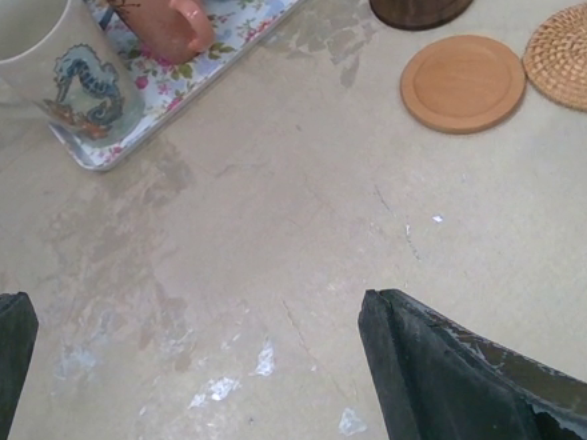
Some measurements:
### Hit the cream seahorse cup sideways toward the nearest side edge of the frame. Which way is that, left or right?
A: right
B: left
B

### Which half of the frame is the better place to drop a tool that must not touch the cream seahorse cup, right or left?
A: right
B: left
A

